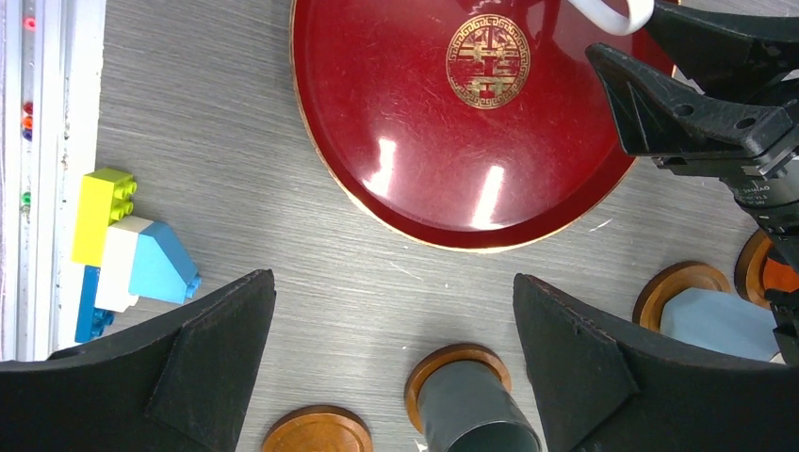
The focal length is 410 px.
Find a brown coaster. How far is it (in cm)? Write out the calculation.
Position in the image: (320, 427)
Endpoints: (271, 428), (366, 428)
Apparent size = 366 - 271 = 95 px
Physical size ≈ 9.0 cm
Distance = focal length × physical size / apparent size = 410 × 9.0 / 95 = 38.8 cm
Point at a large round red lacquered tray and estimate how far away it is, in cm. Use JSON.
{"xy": [478, 167], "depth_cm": 34.5}
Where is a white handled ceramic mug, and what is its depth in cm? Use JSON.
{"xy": [620, 25], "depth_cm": 26.5}
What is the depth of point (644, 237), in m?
0.403
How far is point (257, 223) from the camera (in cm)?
32.9
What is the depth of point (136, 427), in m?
0.071
